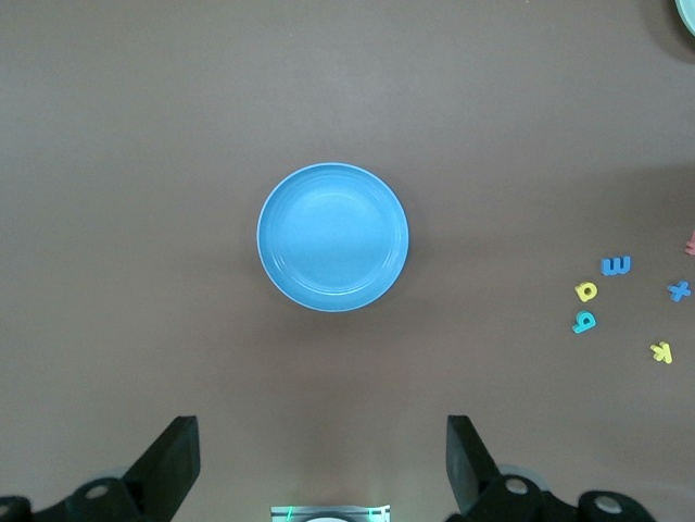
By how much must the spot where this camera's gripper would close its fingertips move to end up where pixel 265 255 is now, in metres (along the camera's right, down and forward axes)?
(-0.102, -0.077, 0.392)

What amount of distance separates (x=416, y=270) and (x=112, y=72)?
465 mm

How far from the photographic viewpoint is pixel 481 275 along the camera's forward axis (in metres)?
0.583

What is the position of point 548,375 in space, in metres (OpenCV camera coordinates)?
(0.293, 0.162, 0.619)

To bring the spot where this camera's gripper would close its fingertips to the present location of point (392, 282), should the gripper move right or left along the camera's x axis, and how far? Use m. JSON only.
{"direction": "right", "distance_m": 0.066}

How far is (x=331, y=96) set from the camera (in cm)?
52.8

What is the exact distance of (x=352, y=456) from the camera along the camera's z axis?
2.143ft

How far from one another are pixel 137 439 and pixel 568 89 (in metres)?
0.789

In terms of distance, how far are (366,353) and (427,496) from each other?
0.885 feet

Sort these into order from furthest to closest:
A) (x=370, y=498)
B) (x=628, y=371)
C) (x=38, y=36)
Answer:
1. (x=370, y=498)
2. (x=628, y=371)
3. (x=38, y=36)

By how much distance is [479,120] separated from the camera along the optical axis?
21.02 inches

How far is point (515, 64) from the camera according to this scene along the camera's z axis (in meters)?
0.518

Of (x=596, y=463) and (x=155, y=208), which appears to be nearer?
(x=155, y=208)

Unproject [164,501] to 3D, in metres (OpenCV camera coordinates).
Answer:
(-0.055, 0.070, 0.123)

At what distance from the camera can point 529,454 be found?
0.652m

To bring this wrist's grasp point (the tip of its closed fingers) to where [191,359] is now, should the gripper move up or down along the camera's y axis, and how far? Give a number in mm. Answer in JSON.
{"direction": "down", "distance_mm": 75}

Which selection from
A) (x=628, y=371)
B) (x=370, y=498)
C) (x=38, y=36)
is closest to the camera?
(x=38, y=36)

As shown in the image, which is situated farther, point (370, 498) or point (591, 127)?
point (370, 498)

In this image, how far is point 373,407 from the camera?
633mm

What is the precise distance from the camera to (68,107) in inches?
20.90

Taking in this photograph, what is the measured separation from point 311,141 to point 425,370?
0.359 m

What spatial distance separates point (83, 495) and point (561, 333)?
2.048 ft

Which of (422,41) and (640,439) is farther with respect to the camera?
(640,439)

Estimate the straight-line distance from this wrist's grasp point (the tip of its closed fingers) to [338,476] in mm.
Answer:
567

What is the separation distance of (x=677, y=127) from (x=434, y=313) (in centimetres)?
39.1

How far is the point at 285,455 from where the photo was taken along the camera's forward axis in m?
0.653

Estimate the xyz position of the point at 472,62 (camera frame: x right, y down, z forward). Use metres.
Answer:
(0.151, -0.251, 0.517)
